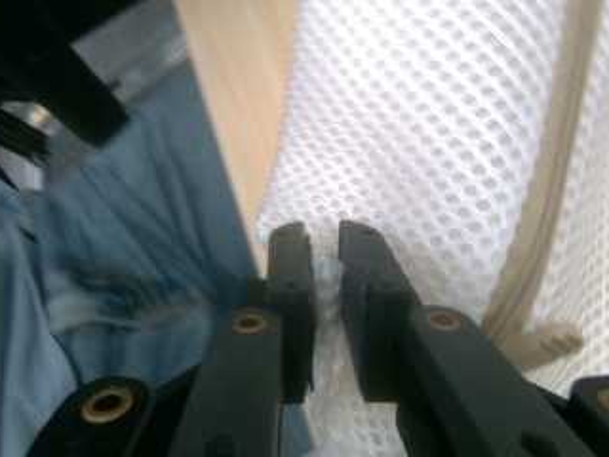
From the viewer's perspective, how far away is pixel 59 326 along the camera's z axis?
0.732ft

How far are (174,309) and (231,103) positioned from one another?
0.12 metres

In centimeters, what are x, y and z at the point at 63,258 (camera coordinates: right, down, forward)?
(-14.6, 1.8, 24.4)

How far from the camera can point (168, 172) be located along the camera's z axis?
25.8 cm

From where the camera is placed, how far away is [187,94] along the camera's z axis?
0.903 feet

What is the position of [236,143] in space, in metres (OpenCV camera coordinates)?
(-0.032, -0.040, 0.197)

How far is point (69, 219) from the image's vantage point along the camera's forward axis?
0.25 m

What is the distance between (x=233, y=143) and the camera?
19.7 centimetres

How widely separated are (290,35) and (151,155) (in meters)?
0.12

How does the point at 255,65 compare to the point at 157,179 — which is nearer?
the point at 255,65

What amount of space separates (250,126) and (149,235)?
103 millimetres

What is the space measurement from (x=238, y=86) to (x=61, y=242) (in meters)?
0.15

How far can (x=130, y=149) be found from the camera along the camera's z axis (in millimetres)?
265

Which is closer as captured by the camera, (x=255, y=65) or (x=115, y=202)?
(x=255, y=65)

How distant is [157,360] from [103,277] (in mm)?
62

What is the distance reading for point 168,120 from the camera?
10.61 inches

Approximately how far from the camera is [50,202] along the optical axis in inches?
9.96

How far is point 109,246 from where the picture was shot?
24.9 cm

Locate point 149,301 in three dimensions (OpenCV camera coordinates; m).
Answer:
(-0.093, 0.044, 0.243)

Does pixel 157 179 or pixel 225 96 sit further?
pixel 157 179
